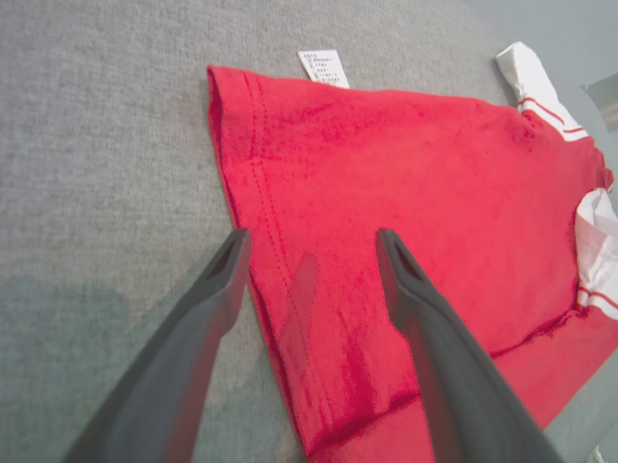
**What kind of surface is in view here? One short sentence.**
It's a grey surface with a woven, fabric-like texture.

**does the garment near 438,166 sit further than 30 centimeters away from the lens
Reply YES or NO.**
NO.

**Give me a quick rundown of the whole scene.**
A red cloth item with white parts trimmed in red is spread over a grey, fabric-textured surface. A small white tag with printing on it sticks out from its upper edge. Two dark, blurry gripper fingers reach in from the bottom of the frame.

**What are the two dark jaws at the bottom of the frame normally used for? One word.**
Gripping

